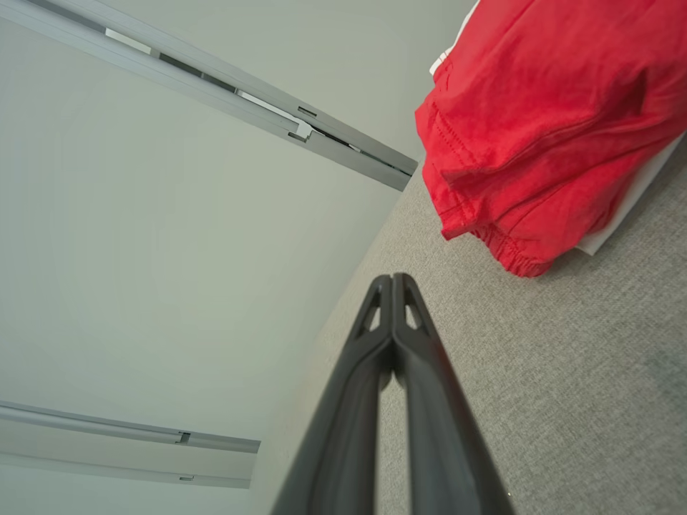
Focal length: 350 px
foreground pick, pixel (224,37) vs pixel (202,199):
pixel (224,37)
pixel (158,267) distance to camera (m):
0.59
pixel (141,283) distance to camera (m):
0.60
